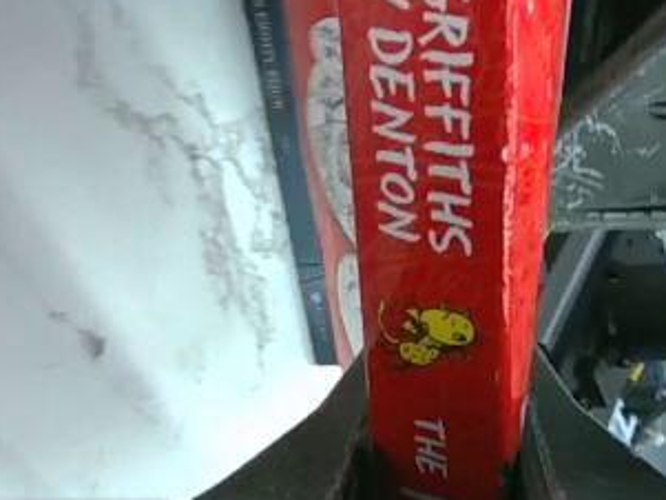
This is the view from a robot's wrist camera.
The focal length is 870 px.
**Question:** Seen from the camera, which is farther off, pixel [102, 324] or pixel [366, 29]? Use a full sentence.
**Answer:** Measured from the camera, the farther of pixel [102, 324] and pixel [366, 29] is pixel [102, 324].

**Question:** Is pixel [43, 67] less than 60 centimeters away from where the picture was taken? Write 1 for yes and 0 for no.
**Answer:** 1

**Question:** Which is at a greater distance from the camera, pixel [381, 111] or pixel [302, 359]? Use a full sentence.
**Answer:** Given pixel [381, 111] and pixel [302, 359], the farther one from the lens is pixel [302, 359].

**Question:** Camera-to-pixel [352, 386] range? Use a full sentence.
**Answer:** The estimated depth of pixel [352, 386] from the camera is 11.6 centimeters.

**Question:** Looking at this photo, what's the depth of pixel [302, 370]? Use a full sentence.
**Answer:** Pixel [302, 370] sits 34.7 centimeters from the camera.

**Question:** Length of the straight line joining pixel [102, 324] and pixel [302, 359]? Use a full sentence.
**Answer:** The real-world distance between pixel [102, 324] and pixel [302, 359] is approximately 8.9 centimeters.

